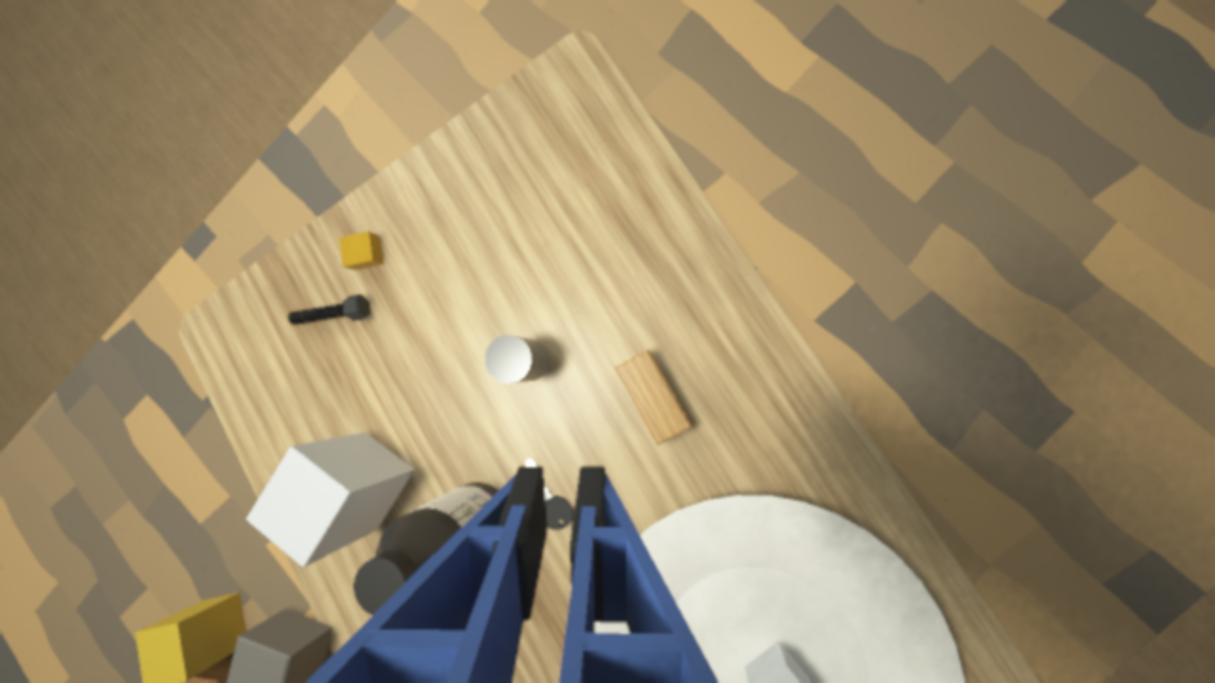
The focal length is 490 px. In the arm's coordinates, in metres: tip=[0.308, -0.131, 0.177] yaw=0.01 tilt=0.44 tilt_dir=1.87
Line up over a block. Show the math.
Block: at (654, 397)
Where the gripper would land: (648, 412)
Offset right in the image ≈ 0.004 m
Offset up in the image ≈ 0.011 m
Image right, in the arm's axes = (cos(yaw), sin(yaw)) = (cos(0.01), sin(0.01)) = (1.000, 0.010)
Image up, in the arm's axes = (-sin(yaw), cos(yaw)) = (-0.010, 1.000)
Move = offset right * image right + offset up * image up = 0.004 * (1.000, 0.010) + 0.011 * (-0.010, 1.000) = (0.004, 0.011) m
Goal = tip + move = (0.308, -0.131) + (0.004, 0.011) = (0.312, -0.120) m
Distance to move = sqrt(0.004^2 + 0.011^2) = 0.012 m
Lined up before moving (within 0.02 m)? 0.012 < 0.02, so yes
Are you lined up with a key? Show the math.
Key: at (557, 509)
Where the gripper would land: (648, 412)
Offset right in the image ≈ -0.070 m
Offset up in the image ≈ -0.074 m
Image right, in the arm's axes = (cos(yaw), sin(yaw)) = (cos(0.01), sin(0.01)) = (1.000, 0.010)
Image up, in the arm's axes = (-sin(yaw), cos(yaw)) = (-0.010, 1.000)
Move = offset right * image right + offset up * image up = -0.070 * (1.000, 0.010) + (-0.074) * (-0.010, 1.000) = (-0.069, -0.075) m
Goal = tip + move = (0.308, -0.131) + (-0.069, -0.075) = (0.239, -0.206) m
Distance to move = sqrt((-0.069)^2 + (-0.075)^2) = 0.102 m
Lined up (within 0.02 m)? 0.102 >= 0.02, so no
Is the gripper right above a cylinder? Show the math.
Cylinder: at (517, 359)
Where the gripper would land: (648, 412)
Offset right in the image ≈ -0.087 m
Offset up in the image ≈ 0.037 m
Image right, in the arm's axes = (cos(yaw), sin(yaw)) = (cos(0.01), sin(0.01)) = (1.000, 0.010)
Image up, in the arm's axes = (-sin(yaw), cos(yaw)) = (-0.010, 1.000)
Move = offset right * image right + offset up * image up = -0.087 * (1.000, 0.010) + 0.037 * (-0.010, 1.000) = (-0.087, 0.036) m
Goal = tip + move = (0.308, -0.131) + (-0.087, 0.036) = (0.221, -0.095) m
Distance to move = sqrt((-0.087)^2 + 0.036^2) = 0.094 m
Lined up (within 0.02 m)? 0.094 >= 0.02, so no
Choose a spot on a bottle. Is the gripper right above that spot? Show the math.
Bottle: at (416, 543)
Where the gripper would land: (648, 412)
Offset right in the image ≈ -0.125 m
Offset up in the image ≈ -0.070 m
Image right, in the arm's axes = (cos(yaw), sin(yaw)) = (cos(0.01), sin(0.01)) = (1.000, 0.010)
Image up, in the arm's axes = (-sin(yaw), cos(yaw)) = (-0.010, 1.000)
Move = offset right * image right + offset up * image up = -0.125 * (1.000, 0.010) + (-0.070) * (-0.010, 1.000) = (-0.124, -0.071) m
Goal = tip + move = (0.308, -0.131) + (-0.124, -0.071) = (0.184, -0.202) m
Distance to move = sqrt((-0.124)^2 + (-0.071)^2) = 0.143 m
Lined up (within 0.02 m)? 0.143 >= 0.02, so no
